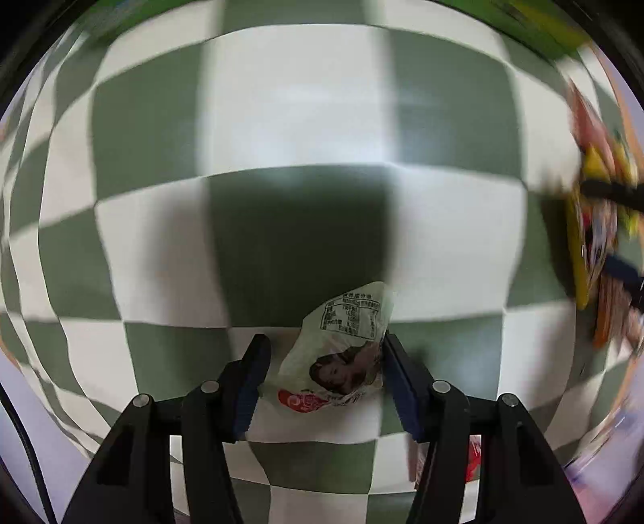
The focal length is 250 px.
camera to the worktop at (305,121) distance pls
Answer:
Approx. 9.9 cm
Could you check if the small pale wrapper at (342,355) is closer to the camera than 7 cm? True or false?
Answer:
False
depth from camera for the spot at (271,129)
Answer:
Approx. 9.9 cm
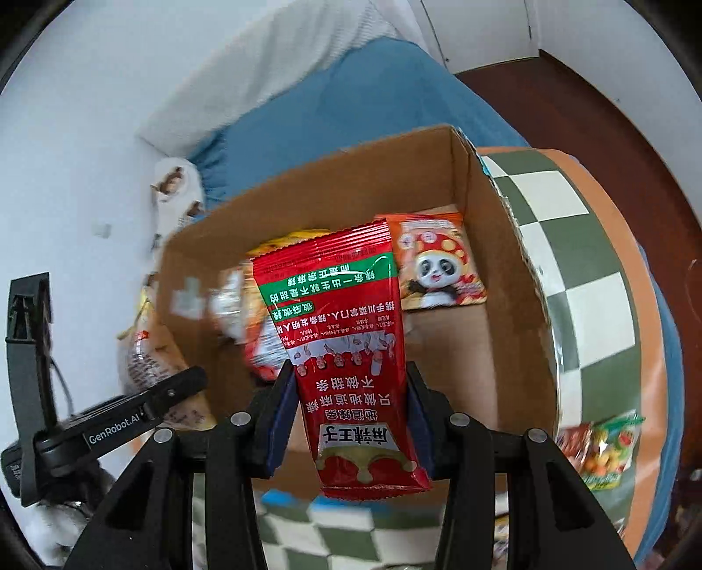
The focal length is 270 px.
camera to the red spicy-strip packet at (347,351) distance pls
Answer:
Approx. 10.1 cm
Could you check if the orange panda snack packet at (435,263) is closer to the camera than 10 cm? True or false?
Answer:
False
depth from camera for the spot at (346,372)
Answer:
Approx. 10.1 cm
